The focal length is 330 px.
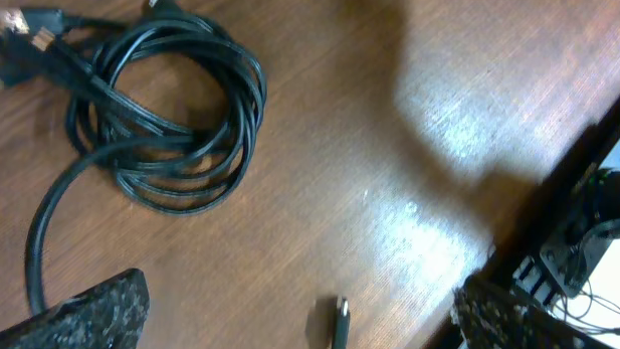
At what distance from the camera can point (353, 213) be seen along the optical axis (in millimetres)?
260

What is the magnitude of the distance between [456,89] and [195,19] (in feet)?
0.742

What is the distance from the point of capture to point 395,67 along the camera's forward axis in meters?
0.275

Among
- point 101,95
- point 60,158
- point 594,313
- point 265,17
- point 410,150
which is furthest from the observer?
point 594,313

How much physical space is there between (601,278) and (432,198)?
9.62 inches

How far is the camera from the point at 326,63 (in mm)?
255

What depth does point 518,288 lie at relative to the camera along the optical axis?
0.943 ft

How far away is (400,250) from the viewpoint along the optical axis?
27.4 cm

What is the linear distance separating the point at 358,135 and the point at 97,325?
21.9cm

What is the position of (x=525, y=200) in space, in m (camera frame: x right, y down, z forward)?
(0.214, 0.026, 0.322)

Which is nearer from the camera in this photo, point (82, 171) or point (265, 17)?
point (82, 171)

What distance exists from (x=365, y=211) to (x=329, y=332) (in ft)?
0.320

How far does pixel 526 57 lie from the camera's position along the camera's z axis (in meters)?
0.326

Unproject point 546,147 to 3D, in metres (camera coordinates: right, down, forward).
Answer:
(0.244, -0.028, 0.334)

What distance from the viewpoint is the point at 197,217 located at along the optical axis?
222mm

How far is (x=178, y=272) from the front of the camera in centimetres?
21.8

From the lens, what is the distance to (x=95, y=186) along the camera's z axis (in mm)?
203

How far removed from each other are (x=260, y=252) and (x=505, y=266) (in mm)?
232

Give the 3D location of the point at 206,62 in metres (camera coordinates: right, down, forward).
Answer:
(-0.066, -0.071, 0.208)

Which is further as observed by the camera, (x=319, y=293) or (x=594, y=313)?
(x=594, y=313)

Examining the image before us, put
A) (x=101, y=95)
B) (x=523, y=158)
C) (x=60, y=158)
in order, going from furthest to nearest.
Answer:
(x=523, y=158) > (x=60, y=158) > (x=101, y=95)

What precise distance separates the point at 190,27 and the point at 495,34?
28.2cm

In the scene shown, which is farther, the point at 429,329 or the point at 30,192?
the point at 429,329
